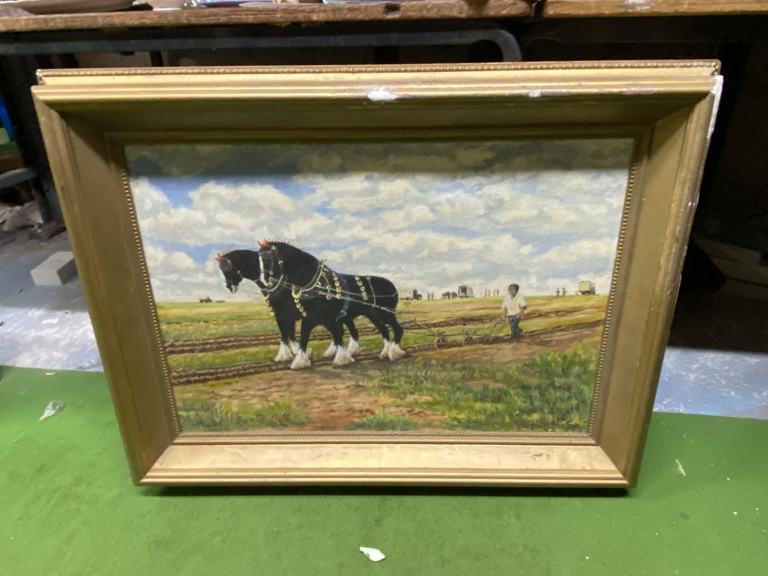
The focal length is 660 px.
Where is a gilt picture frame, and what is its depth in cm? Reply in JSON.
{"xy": [383, 259], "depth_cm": 95.5}
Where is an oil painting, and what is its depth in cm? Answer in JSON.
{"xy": [383, 280], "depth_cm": 97.1}
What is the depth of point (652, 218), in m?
0.883
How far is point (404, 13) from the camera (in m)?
0.874
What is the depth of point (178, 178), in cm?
90.9
